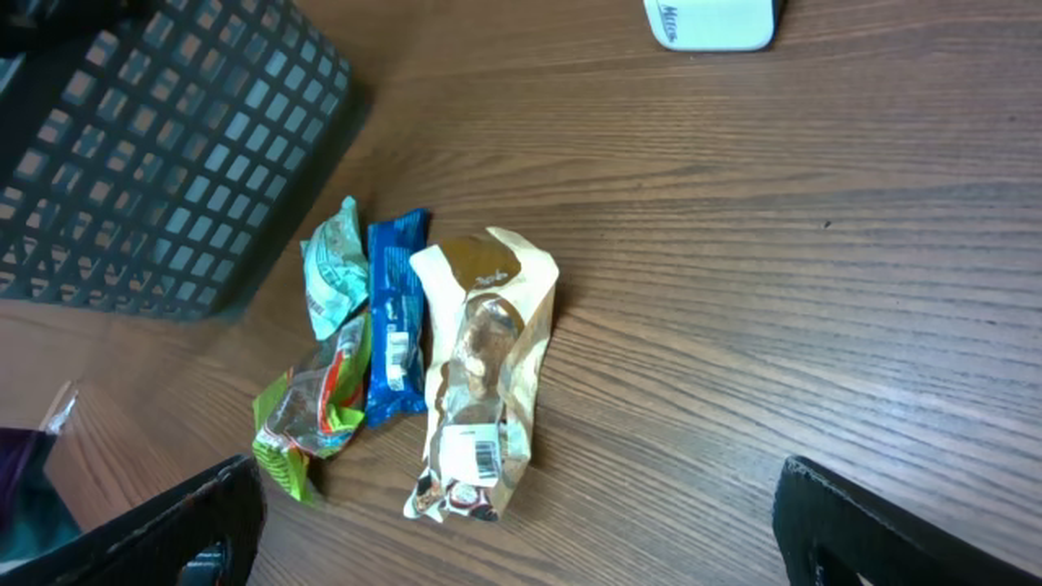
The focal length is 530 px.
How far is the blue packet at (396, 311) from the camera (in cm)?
46.5
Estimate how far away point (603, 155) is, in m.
0.415
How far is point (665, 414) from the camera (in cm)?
32.9
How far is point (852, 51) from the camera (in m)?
0.337
